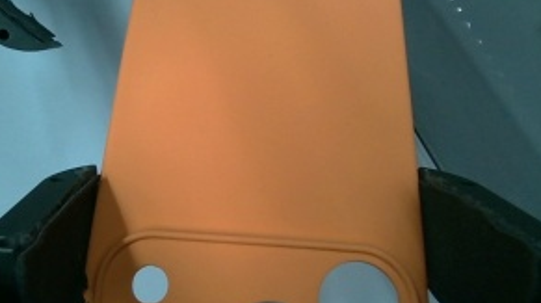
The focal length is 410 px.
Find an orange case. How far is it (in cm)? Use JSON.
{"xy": [259, 190], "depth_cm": 8.2}
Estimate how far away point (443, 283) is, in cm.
7.5
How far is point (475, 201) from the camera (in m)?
0.07
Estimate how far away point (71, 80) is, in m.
0.19
